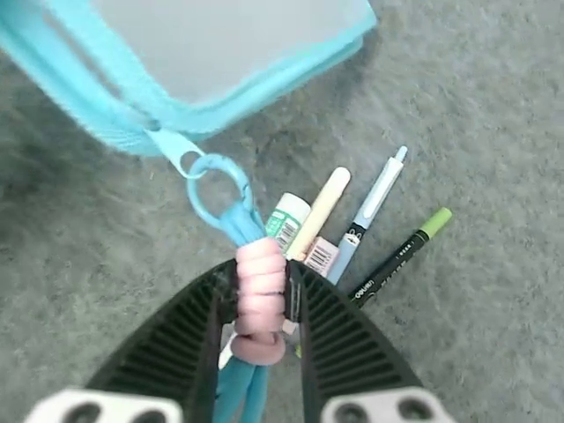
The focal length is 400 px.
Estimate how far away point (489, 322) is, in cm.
28.2
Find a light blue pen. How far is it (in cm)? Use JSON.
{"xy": [370, 207], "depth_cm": 25.7}
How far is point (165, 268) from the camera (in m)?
0.23
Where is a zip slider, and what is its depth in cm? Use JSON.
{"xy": [163, 132], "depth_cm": 14.9}
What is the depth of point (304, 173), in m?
0.26
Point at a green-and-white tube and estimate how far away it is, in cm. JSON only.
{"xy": [286, 220], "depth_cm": 23.4}
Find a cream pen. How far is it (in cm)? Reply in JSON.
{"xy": [318, 207], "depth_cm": 24.7}
